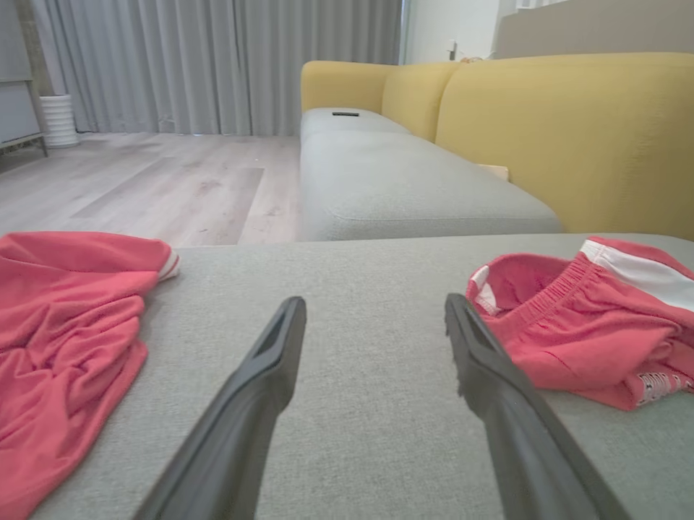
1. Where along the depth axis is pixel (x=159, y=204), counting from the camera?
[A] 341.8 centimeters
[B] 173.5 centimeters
B
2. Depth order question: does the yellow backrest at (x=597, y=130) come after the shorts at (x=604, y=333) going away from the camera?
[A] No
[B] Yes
B
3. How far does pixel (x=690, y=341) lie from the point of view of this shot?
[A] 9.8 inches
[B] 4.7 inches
A
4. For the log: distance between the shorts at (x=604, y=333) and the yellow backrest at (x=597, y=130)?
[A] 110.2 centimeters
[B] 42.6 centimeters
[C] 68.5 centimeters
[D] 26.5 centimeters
C
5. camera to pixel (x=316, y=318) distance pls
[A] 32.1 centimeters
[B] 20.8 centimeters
A
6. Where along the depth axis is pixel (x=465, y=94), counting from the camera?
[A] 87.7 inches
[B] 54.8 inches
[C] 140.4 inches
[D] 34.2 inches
B
